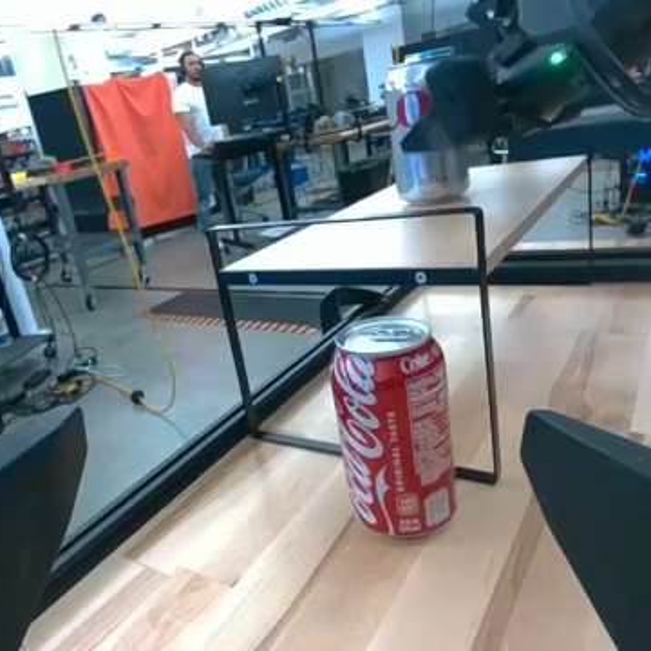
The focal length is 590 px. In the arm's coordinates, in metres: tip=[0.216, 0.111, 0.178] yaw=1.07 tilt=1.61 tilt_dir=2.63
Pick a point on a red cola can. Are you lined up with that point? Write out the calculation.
Red cola can: at (389, 386)
Going straight down, the gripper lands: below the image
Gap right in the image ~ 0.047 m
Gap up in the image ~ 0.187 m
Image right, in the arm's axes = (cos(yaw), sin(yaw)) = (cos(1.07), sin(1.07)) = (0.480, 0.877)
Image up, in the arm's axes = (-sin(yaw), cos(yaw)) = (-0.877, 0.480)
Move = gap right * image right + gap up * image up = 0.047 * (0.480, 0.877) + 0.187 * (-0.877, 0.480) = (-0.141, 0.131) m
Target = tip + move = (0.216, 0.111) + (-0.141, 0.131) = (0.075, 0.242) m
Distance to move = sqrt((-0.141)**2 + 0.131**2) = 0.192 m
Lined up (within 0.02 m)? 0.192 >= 0.02, so no
